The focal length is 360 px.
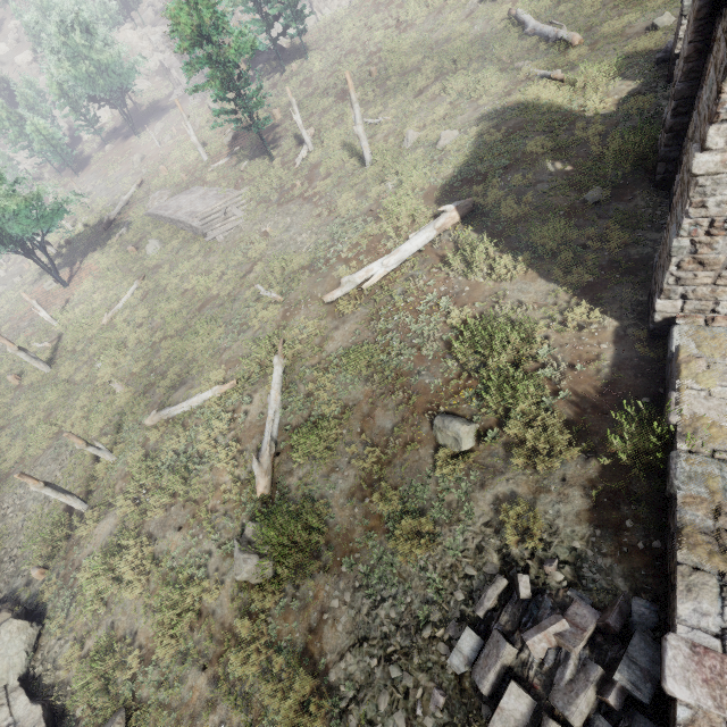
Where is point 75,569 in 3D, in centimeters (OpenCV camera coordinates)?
(-838, 600, 1058)

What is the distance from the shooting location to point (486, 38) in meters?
19.0

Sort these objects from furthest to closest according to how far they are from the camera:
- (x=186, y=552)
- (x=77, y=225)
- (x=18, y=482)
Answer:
(x=77, y=225) > (x=18, y=482) > (x=186, y=552)

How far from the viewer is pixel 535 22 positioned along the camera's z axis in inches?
664

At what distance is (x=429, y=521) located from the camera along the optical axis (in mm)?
7078

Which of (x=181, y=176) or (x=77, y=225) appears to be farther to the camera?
(x=77, y=225)

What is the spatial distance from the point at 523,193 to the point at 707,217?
6.43 meters

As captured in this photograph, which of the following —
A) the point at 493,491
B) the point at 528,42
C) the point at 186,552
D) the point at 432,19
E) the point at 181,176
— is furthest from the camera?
the point at 181,176

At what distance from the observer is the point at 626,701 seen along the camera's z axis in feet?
14.2

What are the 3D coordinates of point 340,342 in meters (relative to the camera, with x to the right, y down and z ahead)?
(-0.71, -0.64, 11.04)

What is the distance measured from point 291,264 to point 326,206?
4058 mm

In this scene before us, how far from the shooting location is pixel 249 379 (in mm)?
11555

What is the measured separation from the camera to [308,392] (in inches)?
412

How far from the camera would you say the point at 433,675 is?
5.63m

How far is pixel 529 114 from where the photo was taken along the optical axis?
12734mm

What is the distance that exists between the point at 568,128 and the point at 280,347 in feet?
38.4

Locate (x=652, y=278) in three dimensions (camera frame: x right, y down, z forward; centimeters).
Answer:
(603, -176, 758)

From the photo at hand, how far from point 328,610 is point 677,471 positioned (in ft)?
21.0

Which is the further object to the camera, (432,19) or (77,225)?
(77,225)

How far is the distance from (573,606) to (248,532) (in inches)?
262

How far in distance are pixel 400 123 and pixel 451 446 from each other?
1775 cm

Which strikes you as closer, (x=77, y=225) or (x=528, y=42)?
(x=528, y=42)

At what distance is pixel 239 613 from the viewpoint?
7.93m
